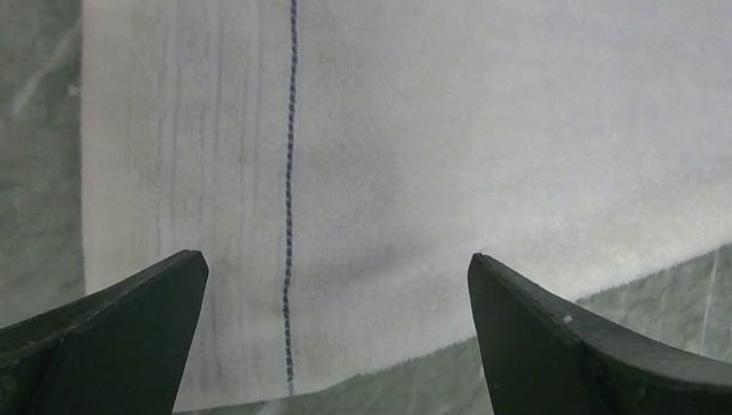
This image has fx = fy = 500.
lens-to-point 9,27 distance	15.4 cm
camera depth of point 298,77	19.3 cm
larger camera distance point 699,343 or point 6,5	point 699,343
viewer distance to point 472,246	22.7 cm
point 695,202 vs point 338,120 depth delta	9.0 cm
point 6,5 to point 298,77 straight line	9.8 cm
